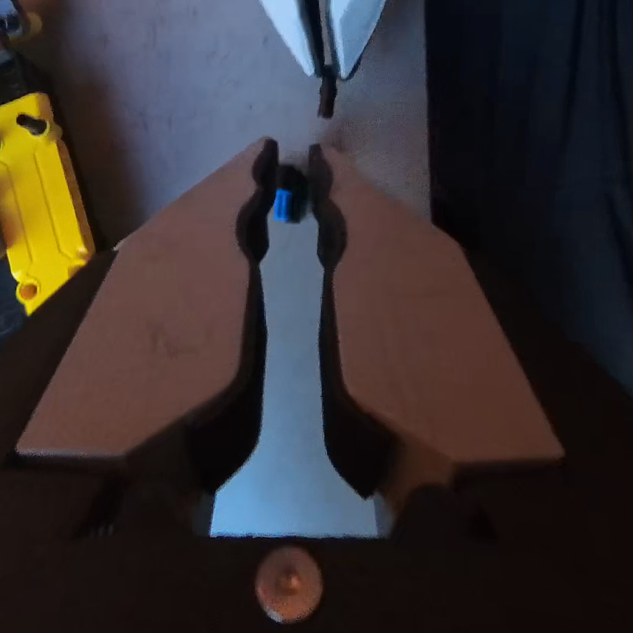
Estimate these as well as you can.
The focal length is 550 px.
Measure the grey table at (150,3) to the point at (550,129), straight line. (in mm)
188

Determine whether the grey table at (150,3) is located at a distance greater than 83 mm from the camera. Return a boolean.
true

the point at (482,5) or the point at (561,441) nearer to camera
point at (561,441)

